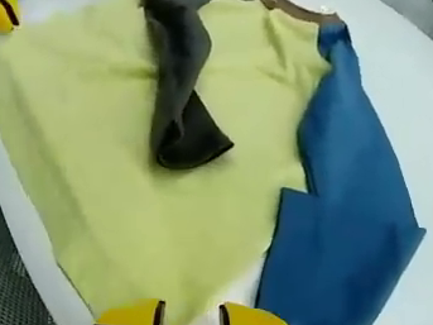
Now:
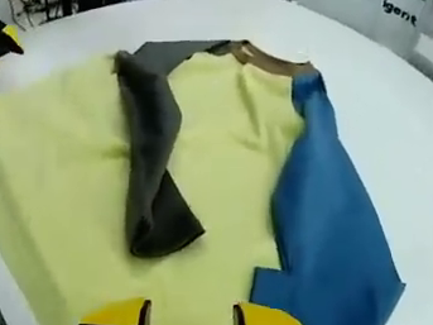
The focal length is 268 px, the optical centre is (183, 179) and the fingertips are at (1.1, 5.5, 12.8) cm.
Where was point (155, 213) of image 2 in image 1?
[185, 121]
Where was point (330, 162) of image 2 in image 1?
[354, 105]
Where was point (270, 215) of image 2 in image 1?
[297, 142]
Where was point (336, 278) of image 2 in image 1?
[360, 211]
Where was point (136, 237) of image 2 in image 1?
[164, 142]
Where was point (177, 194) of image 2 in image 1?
[204, 112]
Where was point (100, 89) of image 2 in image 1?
[126, 20]
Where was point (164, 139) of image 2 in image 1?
[192, 62]
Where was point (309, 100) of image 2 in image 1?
[335, 47]
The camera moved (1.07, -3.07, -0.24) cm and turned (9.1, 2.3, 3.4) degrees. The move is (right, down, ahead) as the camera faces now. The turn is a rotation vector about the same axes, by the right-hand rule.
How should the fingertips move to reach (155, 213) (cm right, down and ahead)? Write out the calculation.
In image 1: (185, 121)
Lens distortion: small
Without the rotation = (185, 121) rotated by (-9.1, -2.3, -3.4) degrees = (172, 165)
Parallax in y = 165 - 213 = -48 px
Pixels from centre = 165 - 179 = -14 px
Depth = (focal length * move down - pixels from centre * move ahead) / parallax = (268 * (-3.07) - (-14) * (-0.24)) / (-48) = (-822.76 - 3.36) / (-48) = -826.12 / (-48) = 17.2 cm
Right of the camera = (x - centre x) * depth / focal length = (155 - 183) * 17.2 / 268 = -1.8 cm
Down from the camera = (y - centre y) * depth / focal length = (213 - 179) * 17.2 / 268 = 2.2 cm
Offset = (right, down, depth) - fingertips = (-1.8, 2.2, 17.2) - (1.1, 5.5, 12.8) = (-2.9, -3.3, 4.4) cm
If I closed now, would that point be between the fingertips? no
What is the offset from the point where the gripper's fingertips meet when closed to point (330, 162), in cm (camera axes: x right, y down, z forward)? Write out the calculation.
In image 1: (354, 105)
Lens distortion: too large to triangulate
Depth: about 22.5 cm
Right of the camera: about 13.8 cm
Down from the camera: about -1.6 cm
Offset = (right, down, depth) - fingertips = (13.8, -1.6, 22.5) - (1.1, 5.5, 12.8) = (12.7, -7.1, 9.7) cm
If I closed now, would that point be between the fingertips? no
